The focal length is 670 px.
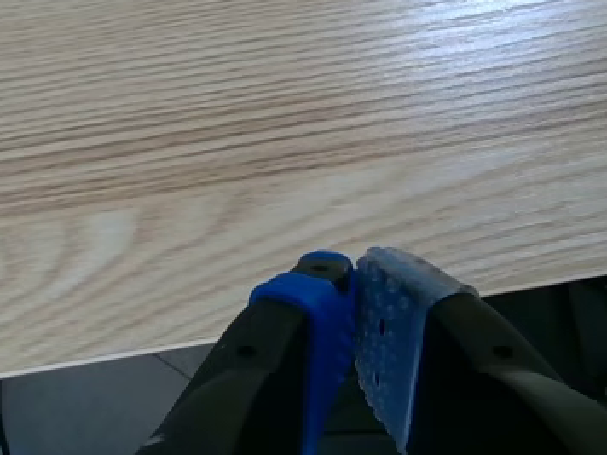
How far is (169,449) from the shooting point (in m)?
0.07

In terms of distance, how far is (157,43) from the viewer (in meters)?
0.17

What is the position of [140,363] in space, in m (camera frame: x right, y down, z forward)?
(-0.212, 0.178, 0.866)

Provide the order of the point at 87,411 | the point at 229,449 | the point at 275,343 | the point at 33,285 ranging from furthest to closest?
the point at 87,411 → the point at 33,285 → the point at 275,343 → the point at 229,449

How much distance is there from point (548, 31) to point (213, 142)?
0.287 ft

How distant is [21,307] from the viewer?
0.16 m

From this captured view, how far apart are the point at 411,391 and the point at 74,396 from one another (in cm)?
83.7

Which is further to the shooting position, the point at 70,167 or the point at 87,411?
the point at 87,411

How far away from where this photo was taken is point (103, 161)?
0.16 m

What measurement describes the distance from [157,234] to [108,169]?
20 mm

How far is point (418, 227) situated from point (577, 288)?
0.835 ft

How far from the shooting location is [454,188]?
16.2 centimetres

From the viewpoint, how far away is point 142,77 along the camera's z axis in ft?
0.54

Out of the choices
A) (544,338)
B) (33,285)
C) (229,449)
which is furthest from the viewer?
(544,338)

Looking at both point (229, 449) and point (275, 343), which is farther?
point (275, 343)

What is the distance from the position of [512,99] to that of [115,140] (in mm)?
97

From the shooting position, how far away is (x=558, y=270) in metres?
0.16

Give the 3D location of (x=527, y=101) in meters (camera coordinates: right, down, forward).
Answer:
(0.055, -0.031, 0.165)

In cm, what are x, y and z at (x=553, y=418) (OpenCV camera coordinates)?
(2.8, 2.2, 7.5)

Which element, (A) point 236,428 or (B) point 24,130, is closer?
(A) point 236,428

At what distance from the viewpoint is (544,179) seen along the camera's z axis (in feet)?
0.53

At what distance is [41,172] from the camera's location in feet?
0.53

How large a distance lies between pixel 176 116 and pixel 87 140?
22 mm
